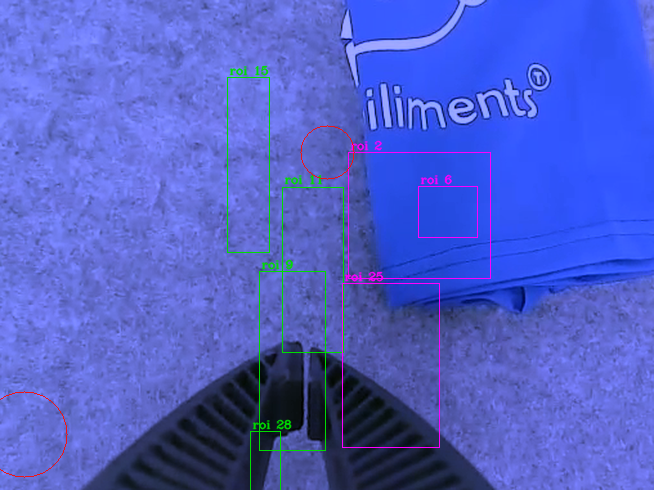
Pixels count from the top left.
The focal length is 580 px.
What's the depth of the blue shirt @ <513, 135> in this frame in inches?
roughly 10.1 inches
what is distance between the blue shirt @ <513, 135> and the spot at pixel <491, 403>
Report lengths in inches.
roughly 4.7 inches
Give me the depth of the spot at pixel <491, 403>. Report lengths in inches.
roughly 9.8 inches
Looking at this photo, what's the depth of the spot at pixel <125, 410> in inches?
roughly 9.0 inches
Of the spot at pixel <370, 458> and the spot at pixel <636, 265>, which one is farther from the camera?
the spot at pixel <636, 265>
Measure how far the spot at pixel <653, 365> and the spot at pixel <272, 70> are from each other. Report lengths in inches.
roughly 8.9 inches
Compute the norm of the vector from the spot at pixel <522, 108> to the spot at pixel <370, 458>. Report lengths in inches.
roughly 8.3 inches
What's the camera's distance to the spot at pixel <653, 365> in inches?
roughly 10.5 inches
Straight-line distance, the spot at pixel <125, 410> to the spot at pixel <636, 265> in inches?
roughly 8.6 inches
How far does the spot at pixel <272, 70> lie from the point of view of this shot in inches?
roughly 11.0 inches
